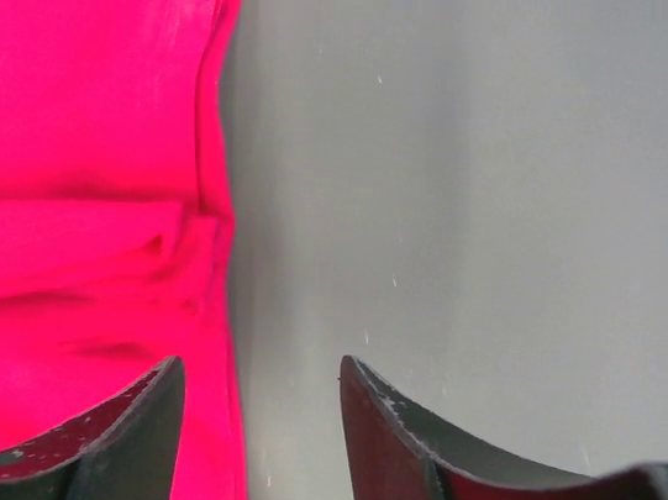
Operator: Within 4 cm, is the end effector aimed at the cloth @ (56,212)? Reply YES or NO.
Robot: NO
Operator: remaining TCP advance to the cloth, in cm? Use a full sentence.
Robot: Along the gripper's pointing direction, the cloth lies ahead of the fingertips by 6.9 cm.
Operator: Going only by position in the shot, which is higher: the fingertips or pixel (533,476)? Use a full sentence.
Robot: In the shot, the fingertips appear higher than pixel (533,476).
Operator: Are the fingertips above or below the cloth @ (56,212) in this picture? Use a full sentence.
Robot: In the picture, the fingertips are below the cloth @ (56,212).
